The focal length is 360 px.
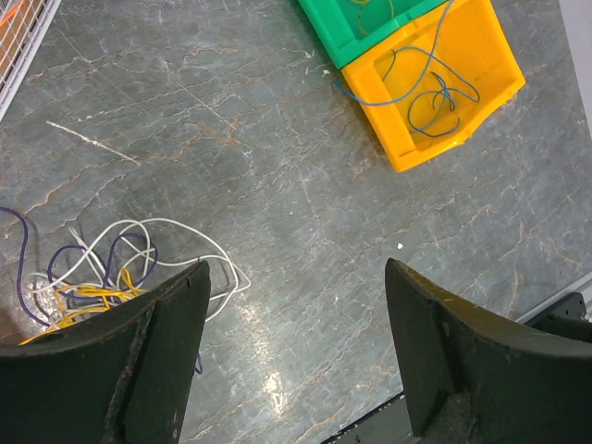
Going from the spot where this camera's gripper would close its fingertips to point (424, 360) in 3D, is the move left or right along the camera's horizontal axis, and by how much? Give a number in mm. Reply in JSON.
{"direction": "right", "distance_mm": 37}

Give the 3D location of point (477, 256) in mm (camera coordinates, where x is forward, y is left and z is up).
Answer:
(459, -224, -43)

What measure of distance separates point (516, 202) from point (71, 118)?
53.1 centimetres

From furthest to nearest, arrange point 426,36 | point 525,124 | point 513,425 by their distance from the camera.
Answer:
point 525,124, point 426,36, point 513,425

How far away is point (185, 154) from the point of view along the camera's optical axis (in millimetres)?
308

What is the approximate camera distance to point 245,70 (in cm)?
33.8

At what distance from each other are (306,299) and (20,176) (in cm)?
24.8

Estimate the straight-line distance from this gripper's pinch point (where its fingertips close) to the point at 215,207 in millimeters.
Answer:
185

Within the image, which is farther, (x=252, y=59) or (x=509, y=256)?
(x=509, y=256)

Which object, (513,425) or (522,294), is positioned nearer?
(513,425)

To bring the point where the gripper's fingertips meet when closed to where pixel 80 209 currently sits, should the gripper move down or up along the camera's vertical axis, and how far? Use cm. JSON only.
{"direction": "up", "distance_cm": 3.0}

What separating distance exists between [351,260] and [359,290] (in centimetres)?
3.3

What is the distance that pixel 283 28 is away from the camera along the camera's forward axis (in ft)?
1.181

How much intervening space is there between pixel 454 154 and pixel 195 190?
0.324m

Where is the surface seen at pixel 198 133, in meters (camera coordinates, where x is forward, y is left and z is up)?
(0.314, 0.090, 0.077)

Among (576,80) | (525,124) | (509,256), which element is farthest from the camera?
(576,80)

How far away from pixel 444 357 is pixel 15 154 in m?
0.303

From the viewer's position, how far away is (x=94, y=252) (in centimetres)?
27.2

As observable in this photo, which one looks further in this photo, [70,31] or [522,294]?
[522,294]

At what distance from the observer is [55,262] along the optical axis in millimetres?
261

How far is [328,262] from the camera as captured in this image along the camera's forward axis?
1.185ft

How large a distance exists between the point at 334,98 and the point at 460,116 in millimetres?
139

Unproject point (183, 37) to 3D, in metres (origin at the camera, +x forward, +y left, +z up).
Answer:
(0.315, 0.103, 0.162)

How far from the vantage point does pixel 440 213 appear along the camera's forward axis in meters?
0.436

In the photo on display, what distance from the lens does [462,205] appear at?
17.86 inches

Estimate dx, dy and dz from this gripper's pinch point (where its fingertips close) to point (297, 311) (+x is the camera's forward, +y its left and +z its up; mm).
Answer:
(193, 2, -64)

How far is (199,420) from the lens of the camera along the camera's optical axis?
29.5 centimetres
